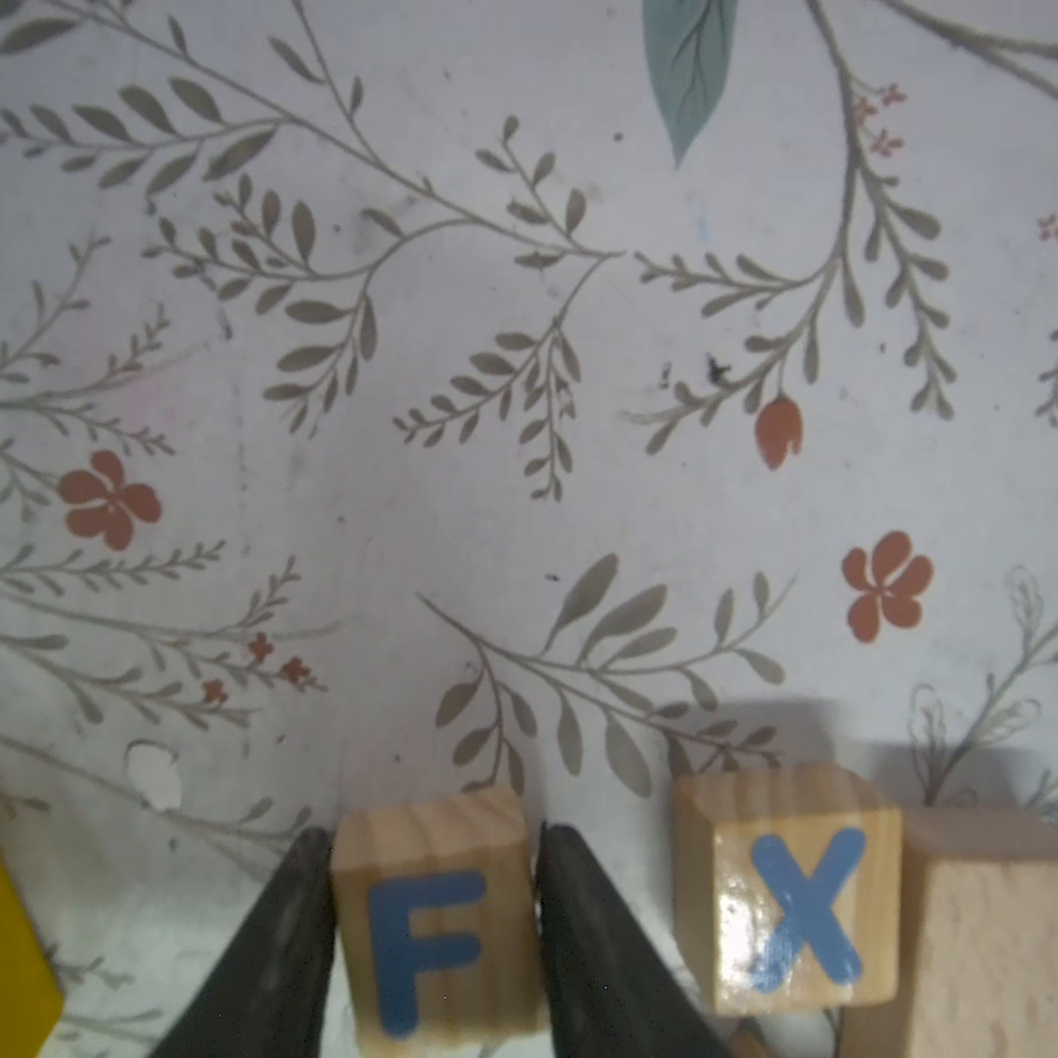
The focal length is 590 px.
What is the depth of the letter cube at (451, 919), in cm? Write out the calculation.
Real size ≈ 2.8 cm
Endpoints: (342, 937), (533, 907)
Size in pixels = √((533 − 342)² + (937 − 907)²) = 193 px
Distance = focal length × real size ÷ size in pixels = 590 × 2.8 ÷ 193 = 8.6 cm
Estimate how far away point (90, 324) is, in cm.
9.1
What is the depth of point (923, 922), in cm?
9.2
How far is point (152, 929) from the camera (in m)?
0.101
